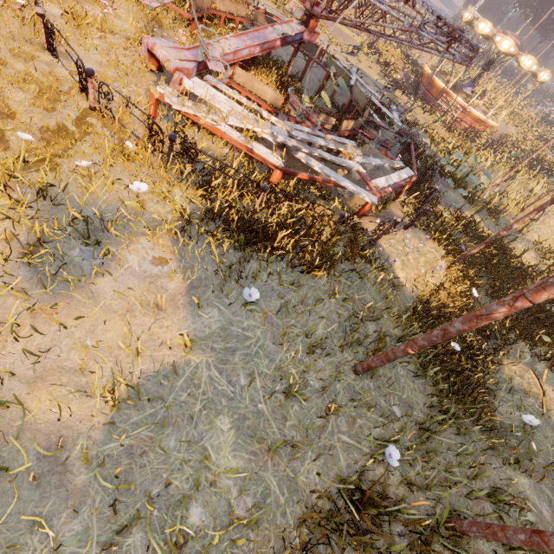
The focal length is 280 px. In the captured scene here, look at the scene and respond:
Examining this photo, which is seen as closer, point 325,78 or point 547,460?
point 547,460

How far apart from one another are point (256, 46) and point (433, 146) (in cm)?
1261

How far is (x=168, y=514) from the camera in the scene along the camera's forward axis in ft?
8.54

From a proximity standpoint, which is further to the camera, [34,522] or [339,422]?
[339,422]

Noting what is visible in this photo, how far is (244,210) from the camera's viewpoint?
18.7ft

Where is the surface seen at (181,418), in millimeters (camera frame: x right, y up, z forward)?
(-1094, -1619, 3168)

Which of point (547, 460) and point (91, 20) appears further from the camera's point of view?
point (91, 20)

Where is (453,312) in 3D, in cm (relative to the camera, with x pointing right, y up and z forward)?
(486, -99, 764)

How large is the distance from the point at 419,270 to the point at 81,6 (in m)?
11.9

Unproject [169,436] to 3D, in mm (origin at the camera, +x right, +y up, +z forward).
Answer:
(-1180, -1749, 3033)

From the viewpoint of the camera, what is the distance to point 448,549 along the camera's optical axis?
3.24m

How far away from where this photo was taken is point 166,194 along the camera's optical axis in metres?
4.99

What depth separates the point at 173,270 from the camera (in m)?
3.98

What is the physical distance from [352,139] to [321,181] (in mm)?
5051

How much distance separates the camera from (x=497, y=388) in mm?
6676

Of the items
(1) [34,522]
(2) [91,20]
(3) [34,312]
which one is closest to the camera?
(1) [34,522]

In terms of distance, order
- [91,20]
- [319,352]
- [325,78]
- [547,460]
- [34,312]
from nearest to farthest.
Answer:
[34,312] → [319,352] → [547,460] → [91,20] → [325,78]

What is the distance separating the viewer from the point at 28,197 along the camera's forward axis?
3.79 meters

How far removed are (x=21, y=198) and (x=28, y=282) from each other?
1434 millimetres

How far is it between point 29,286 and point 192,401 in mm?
2525

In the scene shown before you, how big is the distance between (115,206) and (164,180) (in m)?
1.13

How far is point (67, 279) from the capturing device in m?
3.68

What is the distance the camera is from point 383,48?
77.9 ft
